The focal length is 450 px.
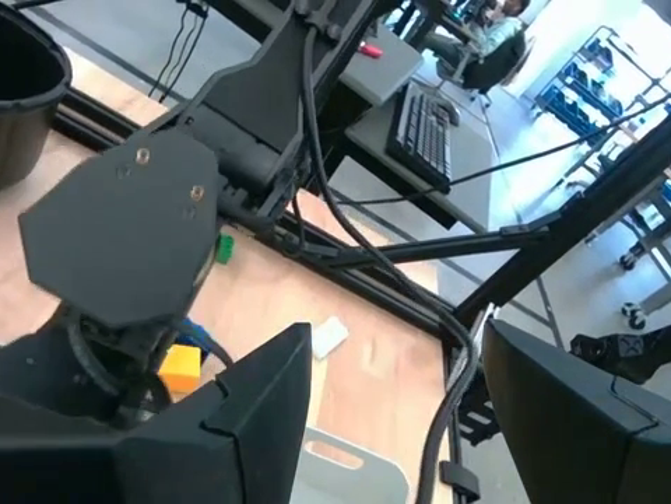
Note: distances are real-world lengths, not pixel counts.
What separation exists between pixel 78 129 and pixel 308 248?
12.63 inches

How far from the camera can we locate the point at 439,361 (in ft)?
2.175

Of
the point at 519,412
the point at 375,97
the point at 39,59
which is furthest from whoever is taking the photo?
the point at 375,97

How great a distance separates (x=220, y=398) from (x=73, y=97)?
653 mm

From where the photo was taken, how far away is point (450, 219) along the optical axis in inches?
35.66

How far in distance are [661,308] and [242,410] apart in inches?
175.72

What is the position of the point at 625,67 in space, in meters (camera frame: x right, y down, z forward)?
(2.827, -1.790, 4.273)

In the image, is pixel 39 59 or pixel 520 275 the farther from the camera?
pixel 520 275

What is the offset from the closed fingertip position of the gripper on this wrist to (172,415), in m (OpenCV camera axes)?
(-0.037, 0.003, -0.044)

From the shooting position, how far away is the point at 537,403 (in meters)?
0.077

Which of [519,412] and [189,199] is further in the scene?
[189,199]

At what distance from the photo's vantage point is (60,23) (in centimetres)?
214.8

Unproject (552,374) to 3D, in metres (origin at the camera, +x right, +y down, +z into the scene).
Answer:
(0.036, 0.020, 0.073)

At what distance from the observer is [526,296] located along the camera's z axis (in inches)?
117.35

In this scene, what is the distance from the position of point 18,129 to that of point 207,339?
249 mm

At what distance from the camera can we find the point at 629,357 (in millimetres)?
654

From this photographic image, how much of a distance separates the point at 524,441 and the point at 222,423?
0.184ft

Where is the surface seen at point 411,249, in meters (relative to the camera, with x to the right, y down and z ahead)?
(0.104, -0.003, 0.611)

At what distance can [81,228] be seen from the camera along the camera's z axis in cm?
16.5

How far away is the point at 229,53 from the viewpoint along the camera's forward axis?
2.837m

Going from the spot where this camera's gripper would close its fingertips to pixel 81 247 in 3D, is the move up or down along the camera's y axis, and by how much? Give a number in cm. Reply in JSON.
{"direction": "up", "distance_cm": 2.2}

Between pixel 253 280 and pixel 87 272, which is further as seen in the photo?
pixel 253 280

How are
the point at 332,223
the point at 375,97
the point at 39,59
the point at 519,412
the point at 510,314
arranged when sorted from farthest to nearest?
1. the point at 510,314
2. the point at 375,97
3. the point at 332,223
4. the point at 39,59
5. the point at 519,412

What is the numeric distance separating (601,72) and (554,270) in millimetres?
2341

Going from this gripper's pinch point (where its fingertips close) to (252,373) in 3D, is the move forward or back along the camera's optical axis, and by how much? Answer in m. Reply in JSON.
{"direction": "back", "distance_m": 0.031}

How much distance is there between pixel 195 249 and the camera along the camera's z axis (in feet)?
0.576

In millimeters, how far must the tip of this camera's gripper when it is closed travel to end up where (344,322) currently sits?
506
